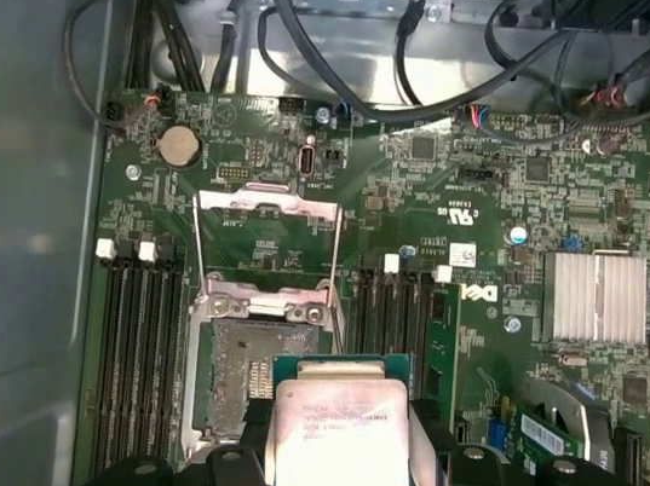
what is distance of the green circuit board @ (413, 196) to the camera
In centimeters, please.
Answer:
~24.2 cm
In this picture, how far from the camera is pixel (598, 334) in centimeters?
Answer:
~22.9 cm
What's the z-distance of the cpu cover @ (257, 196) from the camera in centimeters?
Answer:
~23.8 cm
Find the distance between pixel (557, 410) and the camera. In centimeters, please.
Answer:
~18.9 cm
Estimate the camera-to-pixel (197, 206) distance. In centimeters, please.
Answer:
~23.9 cm
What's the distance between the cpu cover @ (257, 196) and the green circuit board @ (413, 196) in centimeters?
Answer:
~7.8 cm
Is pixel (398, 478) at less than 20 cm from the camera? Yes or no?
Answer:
Yes
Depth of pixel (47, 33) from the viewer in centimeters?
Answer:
~18.9 cm
